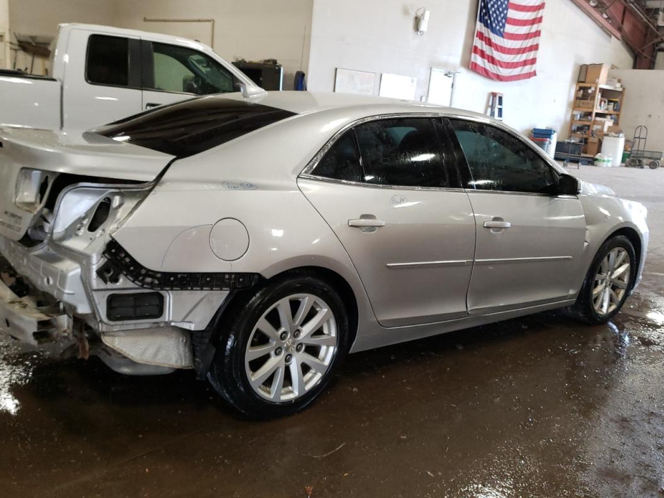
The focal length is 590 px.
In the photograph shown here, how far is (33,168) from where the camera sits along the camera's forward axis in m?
2.30

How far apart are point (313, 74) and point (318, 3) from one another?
1.09 meters

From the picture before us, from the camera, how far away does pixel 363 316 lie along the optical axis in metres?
2.89

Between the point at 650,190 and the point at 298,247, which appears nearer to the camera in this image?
the point at 298,247

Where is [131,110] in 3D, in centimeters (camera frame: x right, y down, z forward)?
(-202, -139, 591)

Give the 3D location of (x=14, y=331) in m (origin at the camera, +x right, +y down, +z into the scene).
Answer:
(-1.26, 0.33, 2.33)

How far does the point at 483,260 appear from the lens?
331cm

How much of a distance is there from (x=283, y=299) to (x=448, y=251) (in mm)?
1009

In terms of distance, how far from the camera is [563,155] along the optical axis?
19.0 m

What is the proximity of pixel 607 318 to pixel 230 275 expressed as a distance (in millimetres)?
3257

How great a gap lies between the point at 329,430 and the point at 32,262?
1.46m

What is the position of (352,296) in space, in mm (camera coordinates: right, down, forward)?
(98, 225, 2826)

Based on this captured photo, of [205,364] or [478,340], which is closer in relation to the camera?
[205,364]

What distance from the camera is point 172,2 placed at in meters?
11.3

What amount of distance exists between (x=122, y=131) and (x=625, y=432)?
2960mm

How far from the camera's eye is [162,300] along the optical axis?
228 cm

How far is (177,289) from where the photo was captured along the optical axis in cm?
228

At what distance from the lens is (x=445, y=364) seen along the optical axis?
3.54 meters

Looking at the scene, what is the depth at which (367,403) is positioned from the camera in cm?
297

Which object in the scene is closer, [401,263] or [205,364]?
[205,364]

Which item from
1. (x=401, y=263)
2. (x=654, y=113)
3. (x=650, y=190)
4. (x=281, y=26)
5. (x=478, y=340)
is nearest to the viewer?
(x=401, y=263)

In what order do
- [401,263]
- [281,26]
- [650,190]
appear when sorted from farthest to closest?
[650,190]
[281,26]
[401,263]

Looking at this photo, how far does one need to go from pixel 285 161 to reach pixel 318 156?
0.18m
